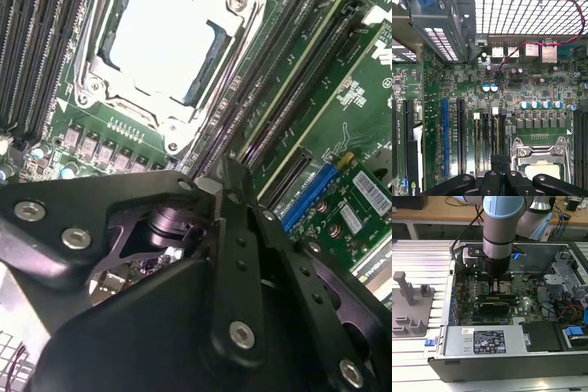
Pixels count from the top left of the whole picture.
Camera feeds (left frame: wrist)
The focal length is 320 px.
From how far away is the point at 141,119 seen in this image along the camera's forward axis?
0.181 m

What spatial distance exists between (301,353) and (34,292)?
6.1cm

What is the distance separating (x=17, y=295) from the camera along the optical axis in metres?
0.069

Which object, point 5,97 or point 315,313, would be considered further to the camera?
point 5,97

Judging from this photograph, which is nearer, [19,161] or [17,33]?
[17,33]

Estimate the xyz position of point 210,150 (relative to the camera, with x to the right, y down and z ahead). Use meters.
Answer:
(0.009, -0.027, 0.189)

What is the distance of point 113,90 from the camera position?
0.572ft

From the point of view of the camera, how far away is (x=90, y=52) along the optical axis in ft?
0.544

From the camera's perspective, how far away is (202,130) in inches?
7.23

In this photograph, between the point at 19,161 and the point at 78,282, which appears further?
the point at 19,161

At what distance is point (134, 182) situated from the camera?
0.347 ft

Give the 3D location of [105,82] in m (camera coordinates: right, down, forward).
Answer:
(-0.048, -0.060, 0.172)

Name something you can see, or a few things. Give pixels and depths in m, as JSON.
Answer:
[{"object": "square silver processor", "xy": [161, 41], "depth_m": 0.157}]

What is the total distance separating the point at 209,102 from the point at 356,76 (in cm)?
7.8

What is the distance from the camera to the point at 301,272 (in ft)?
0.313

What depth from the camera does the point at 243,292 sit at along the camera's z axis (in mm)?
77

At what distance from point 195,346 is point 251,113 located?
5.42 inches

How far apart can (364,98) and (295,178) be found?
57 mm
